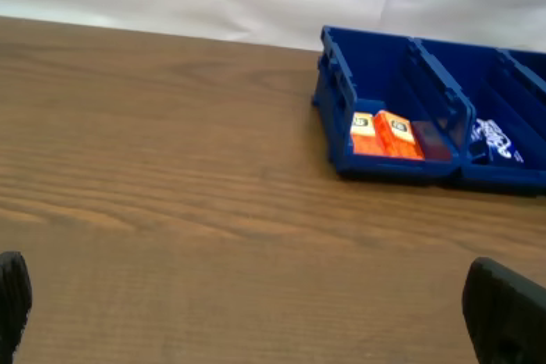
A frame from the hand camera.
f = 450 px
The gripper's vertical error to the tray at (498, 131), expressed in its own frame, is 0.126 metres down.
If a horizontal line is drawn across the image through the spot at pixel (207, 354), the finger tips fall above it.
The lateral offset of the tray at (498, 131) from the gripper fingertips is 0.238 metres to the right.
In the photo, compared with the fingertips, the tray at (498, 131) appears higher.
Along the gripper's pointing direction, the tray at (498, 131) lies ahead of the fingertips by 0.312 metres.
